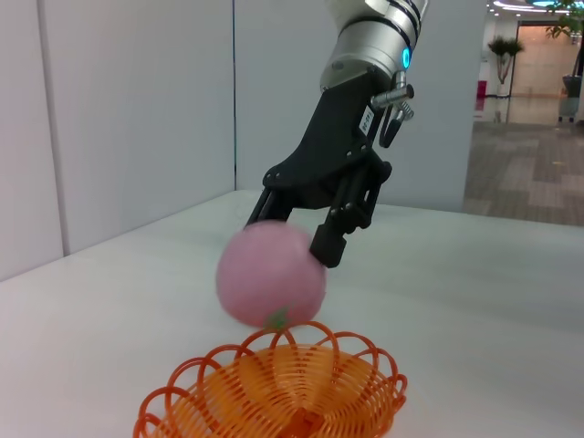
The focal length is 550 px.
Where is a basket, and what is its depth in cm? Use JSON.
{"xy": [290, 390], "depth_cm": 35.2}
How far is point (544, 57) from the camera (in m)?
4.094
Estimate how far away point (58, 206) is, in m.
0.601
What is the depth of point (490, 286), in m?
0.562
